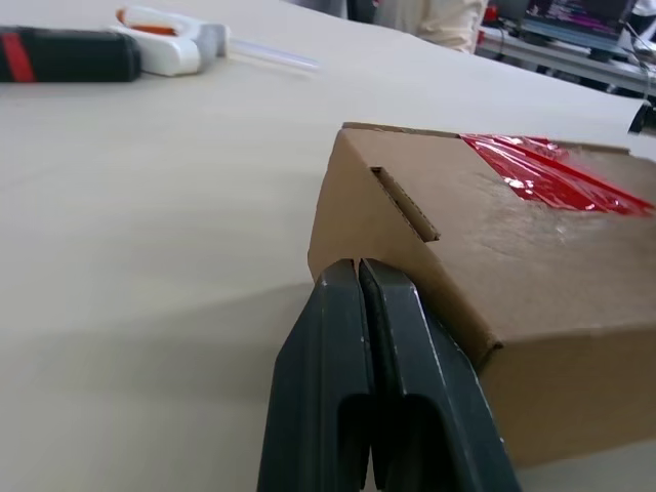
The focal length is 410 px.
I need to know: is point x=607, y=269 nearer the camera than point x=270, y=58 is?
Yes

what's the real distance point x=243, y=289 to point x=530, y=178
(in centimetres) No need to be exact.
10 cm

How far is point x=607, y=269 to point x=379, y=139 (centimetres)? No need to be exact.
7 cm

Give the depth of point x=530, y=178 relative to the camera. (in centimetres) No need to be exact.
13 cm

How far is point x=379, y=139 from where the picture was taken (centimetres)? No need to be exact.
13 cm

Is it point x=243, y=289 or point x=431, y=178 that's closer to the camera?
Point x=431, y=178

